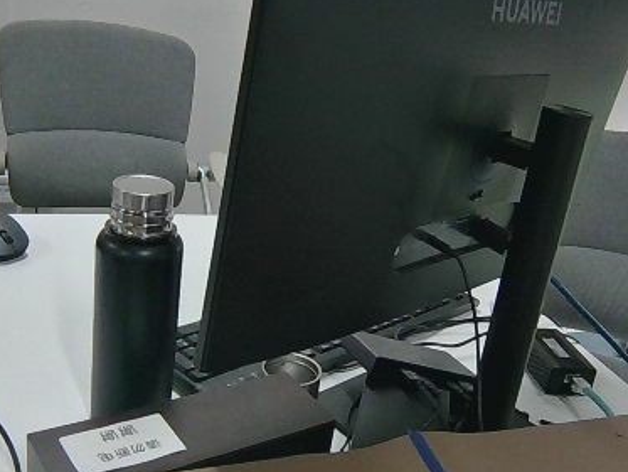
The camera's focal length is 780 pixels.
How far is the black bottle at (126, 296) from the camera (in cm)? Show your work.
Real size: about 6.6 cm
Endpoints: (95, 295), (177, 299)
Apparent size = sqrt((177 - 95)^2 + (299 - 295)^2) = 82 px
Distance from the camera = focal length * real size / apparent size = 780 * 6.6 / 82 = 62.8 cm
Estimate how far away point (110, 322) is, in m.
0.642
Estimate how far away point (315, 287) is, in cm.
58.6
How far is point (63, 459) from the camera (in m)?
0.553
